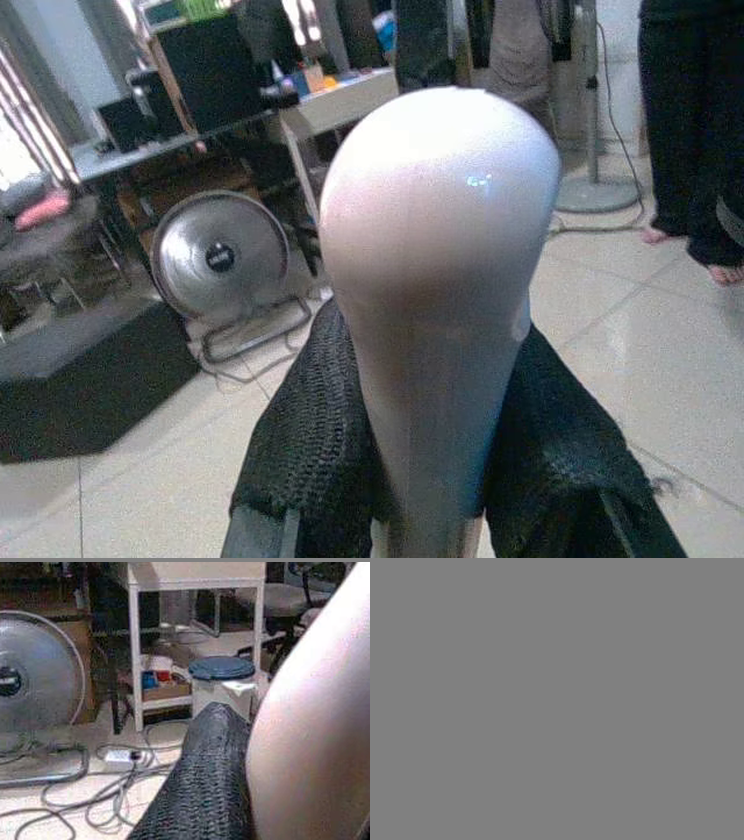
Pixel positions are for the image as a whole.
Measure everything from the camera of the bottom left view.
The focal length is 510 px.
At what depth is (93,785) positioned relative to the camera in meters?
1.546

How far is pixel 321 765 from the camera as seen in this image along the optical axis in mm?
65

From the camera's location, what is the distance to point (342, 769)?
64 millimetres

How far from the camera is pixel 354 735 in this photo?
63mm

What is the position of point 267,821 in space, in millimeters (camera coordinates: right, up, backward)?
(12, -17, -70)

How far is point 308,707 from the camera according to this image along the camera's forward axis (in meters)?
0.064

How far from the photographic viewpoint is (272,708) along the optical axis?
0.229ft

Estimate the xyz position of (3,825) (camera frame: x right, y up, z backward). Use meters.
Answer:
(-0.458, -0.317, -1.376)

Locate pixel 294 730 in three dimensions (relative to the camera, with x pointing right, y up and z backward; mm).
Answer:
(14, -4, -66)

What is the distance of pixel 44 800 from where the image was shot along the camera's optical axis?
4.857ft

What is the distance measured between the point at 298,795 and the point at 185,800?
1.5 cm

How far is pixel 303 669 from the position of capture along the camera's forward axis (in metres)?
0.066

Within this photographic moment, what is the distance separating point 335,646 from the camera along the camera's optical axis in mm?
63
